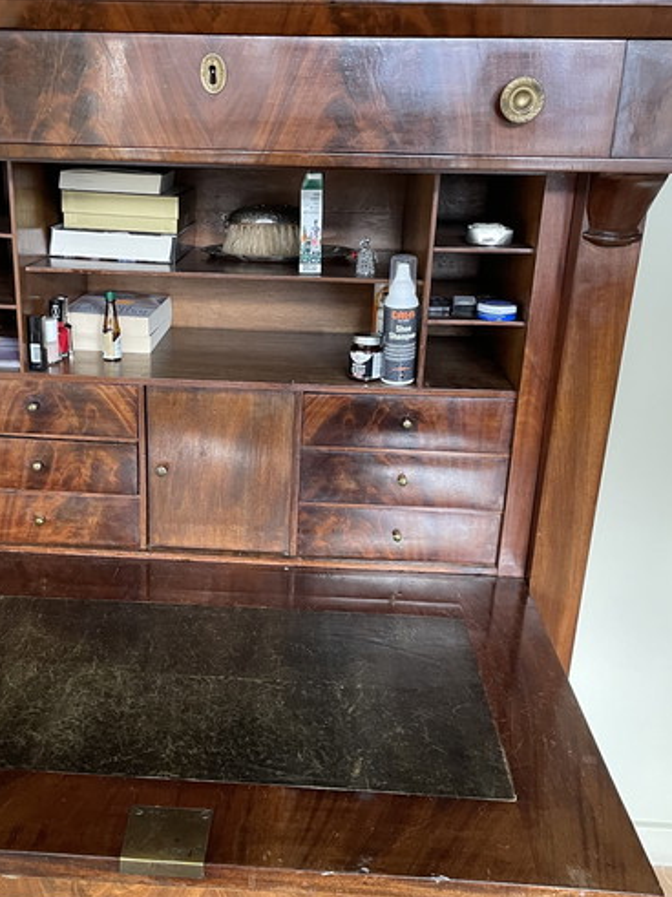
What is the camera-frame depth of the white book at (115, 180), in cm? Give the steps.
Edge pixels: (58, 180), (172, 183)
Physical size across the line of sight ≈ 16.9 cm
Size in the image = sqrt((172 - 58)^2 + (183 - 180)^2) = 114 px
Focal length ≈ 930 px
Distance from the camera = focal length * physical size / size in the image = 930 * 16.9 / 114 = 137.9 cm
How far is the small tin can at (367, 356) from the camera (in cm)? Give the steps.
Edge pixels: (365, 335), (365, 382)
Physical size across the line of sight ≈ 6.7 cm
Size in the image = 382 - 335 = 47 px
Distance from the camera = focal length * physical size / size in the image = 930 * 6.7 / 47 = 132.6 cm
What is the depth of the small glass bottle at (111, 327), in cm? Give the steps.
Edge pixels: (107, 292), (113, 362)
Physical size across the line of sight ≈ 10.5 cm
Size in the image = sqrt((113 - 107)^2 + (362 - 292)^2) = 70 px
Distance from the camera = focal length * physical size / size in the image = 930 * 10.5 / 70 = 139.5 cm
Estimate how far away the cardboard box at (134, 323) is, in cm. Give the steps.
Edge pixels: (68, 323), (172, 323)
Physical size across the line of sight ≈ 16.0 cm
Size in the image = 172 - 68 = 104 px
Distance from the camera = focal length * physical size / size in the image = 930 * 16.0 / 104 = 143.1 cm
